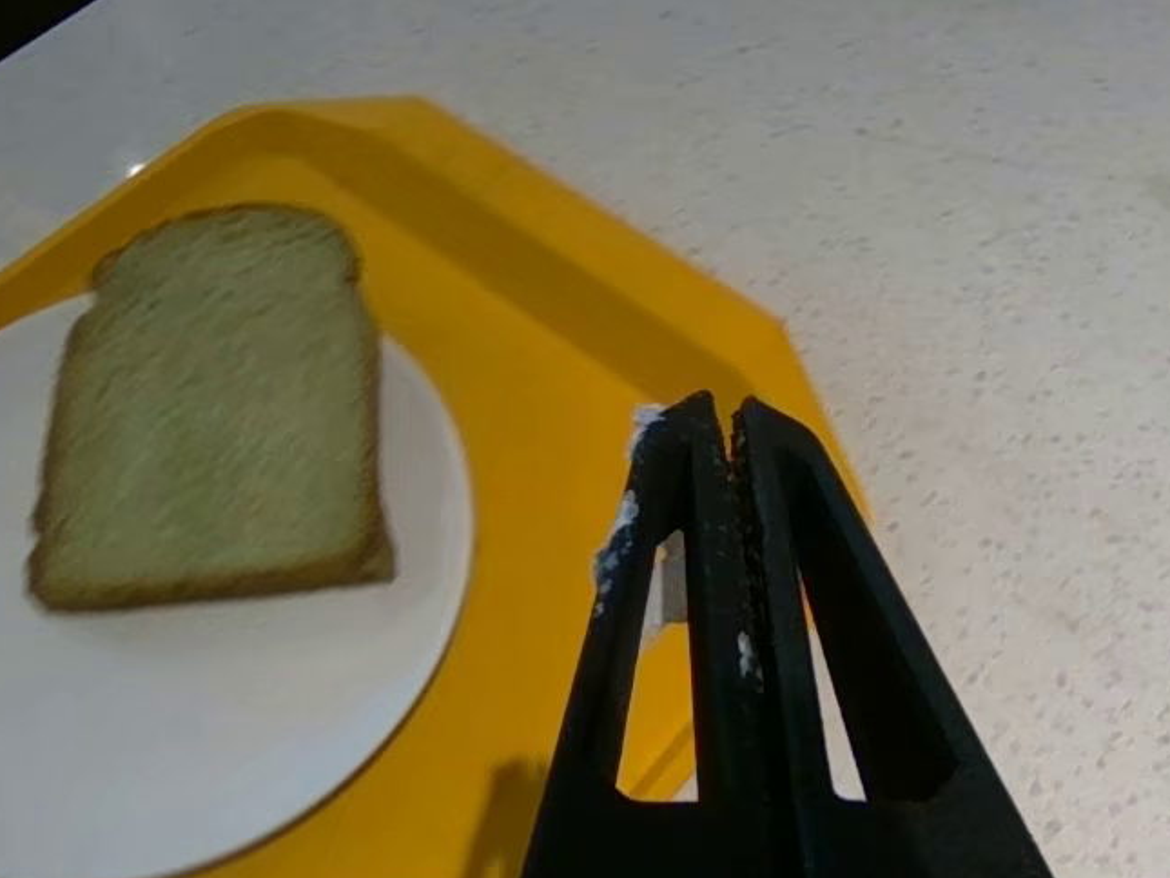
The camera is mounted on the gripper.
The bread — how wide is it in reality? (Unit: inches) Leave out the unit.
4.2
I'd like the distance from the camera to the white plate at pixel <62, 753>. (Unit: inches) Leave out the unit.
13.3
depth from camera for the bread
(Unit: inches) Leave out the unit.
14.2
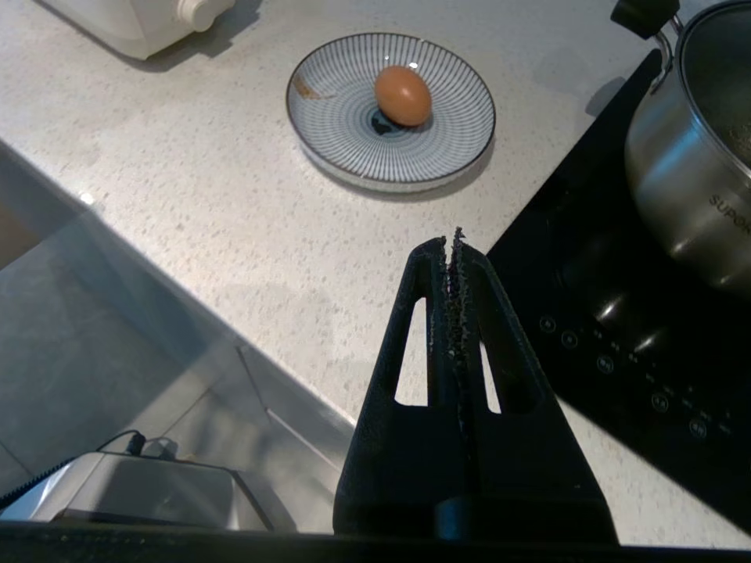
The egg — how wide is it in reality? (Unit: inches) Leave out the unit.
1.9
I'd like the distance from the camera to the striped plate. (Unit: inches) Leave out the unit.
17.2
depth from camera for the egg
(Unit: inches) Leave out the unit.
16.8
